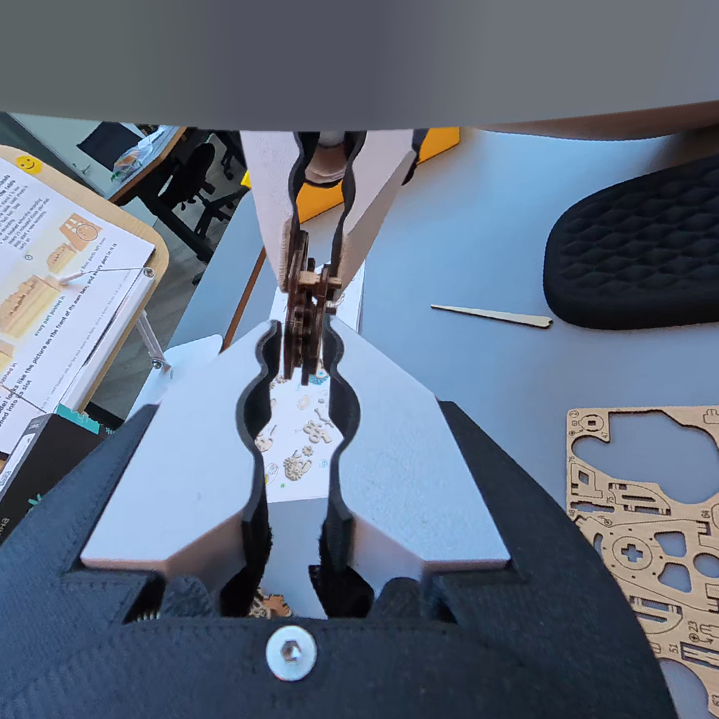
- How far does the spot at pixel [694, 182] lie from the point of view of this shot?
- 30.8 cm.
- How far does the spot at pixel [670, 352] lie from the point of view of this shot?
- 27.1 cm.
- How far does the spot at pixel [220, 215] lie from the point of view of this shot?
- 299.9 cm.
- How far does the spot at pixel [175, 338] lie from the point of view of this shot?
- 66.5 cm.
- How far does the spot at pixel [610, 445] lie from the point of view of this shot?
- 25.9 cm.
